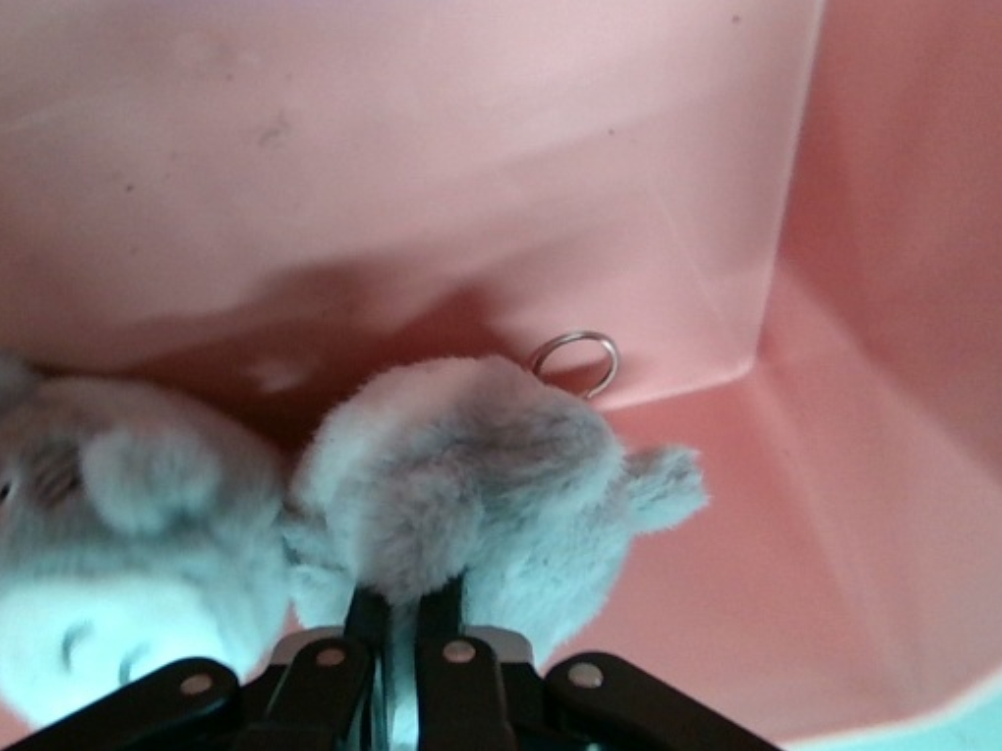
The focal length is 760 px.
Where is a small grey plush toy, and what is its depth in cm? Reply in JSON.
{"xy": [460, 466], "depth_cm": 14.2}
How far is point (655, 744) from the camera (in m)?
0.09
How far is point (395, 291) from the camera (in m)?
0.18
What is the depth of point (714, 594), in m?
0.20
